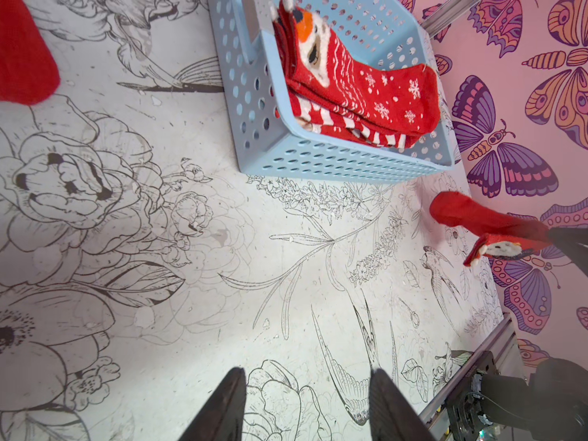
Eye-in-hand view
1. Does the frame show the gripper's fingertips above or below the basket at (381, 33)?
below
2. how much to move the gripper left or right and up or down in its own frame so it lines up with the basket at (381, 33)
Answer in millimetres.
right by 103 / up by 153
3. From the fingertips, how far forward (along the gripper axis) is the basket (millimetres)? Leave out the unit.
390
